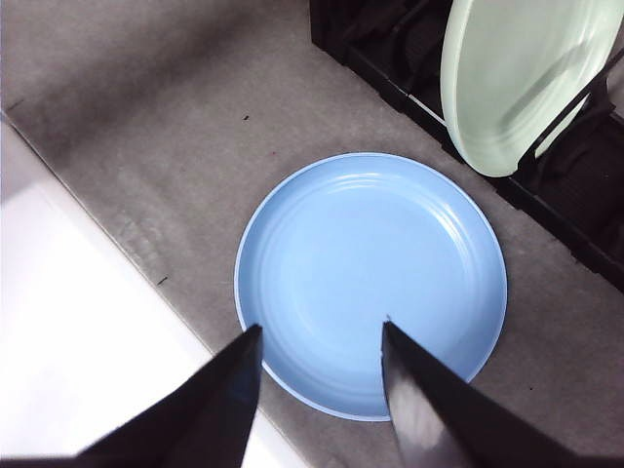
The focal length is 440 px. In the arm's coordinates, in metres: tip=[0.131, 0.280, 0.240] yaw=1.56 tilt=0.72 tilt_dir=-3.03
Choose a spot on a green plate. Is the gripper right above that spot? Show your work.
Green plate: pixel (517, 78)
Where the gripper would land: (345, 369)
Offset right in the image ≈ 0.132 m
Offset up in the image ≈ 0.212 m
Image right, in the arm's axes = (cos(yaw), sin(yaw)) = (cos(1.56), sin(1.56)) = (0.011, 1.000)
Image up, in the arm's axes = (-sin(yaw), cos(yaw)) = (-1.000, 0.011)
Move = offset right × image right + offset up × image up = 0.132 × (0.011, 1.000) + 0.212 × (-1.000, 0.011) = (-0.211, 0.134) m
New position = tip + move = (0.131, 0.280) + (-0.211, 0.134) = (-0.080, 0.414) m
Length of the move = √((-0.211)² + 0.134²) = 0.250 m
Lined up (within 0.02 m)? 0.250 ≥ 0.02, so no
